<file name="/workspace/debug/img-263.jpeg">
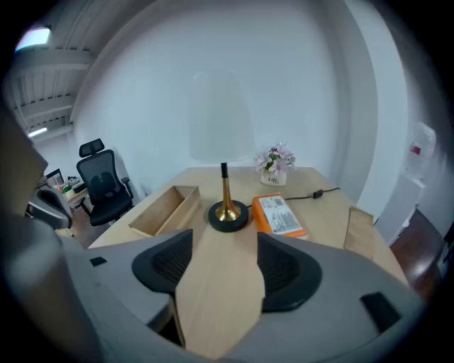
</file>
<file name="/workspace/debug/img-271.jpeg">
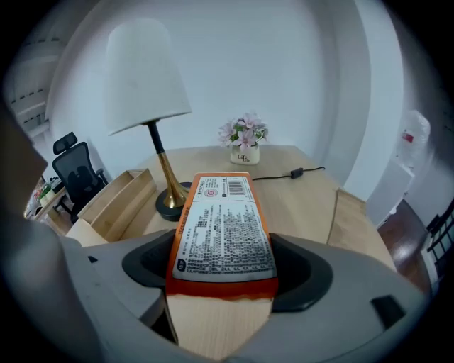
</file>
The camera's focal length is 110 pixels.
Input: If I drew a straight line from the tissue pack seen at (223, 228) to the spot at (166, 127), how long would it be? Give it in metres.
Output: Just about 0.752 m.
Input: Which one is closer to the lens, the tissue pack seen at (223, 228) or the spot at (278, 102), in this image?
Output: The tissue pack seen at (223, 228), by the look of it.
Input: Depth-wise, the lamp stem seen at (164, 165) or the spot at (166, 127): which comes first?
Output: It's the lamp stem seen at (164, 165).
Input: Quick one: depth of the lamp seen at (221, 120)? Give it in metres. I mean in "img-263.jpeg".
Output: Estimated at 0.167 m.
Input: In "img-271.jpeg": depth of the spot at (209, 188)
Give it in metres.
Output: Estimated at 0.122 m.
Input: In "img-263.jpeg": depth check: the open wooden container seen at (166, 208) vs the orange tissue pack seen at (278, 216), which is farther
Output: The open wooden container, by depth.
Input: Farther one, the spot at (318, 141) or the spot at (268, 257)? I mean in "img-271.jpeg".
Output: The spot at (318, 141) lies farther out.
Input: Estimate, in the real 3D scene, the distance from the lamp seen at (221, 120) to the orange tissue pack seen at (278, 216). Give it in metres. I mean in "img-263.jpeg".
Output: Best guess: 0.232 m.
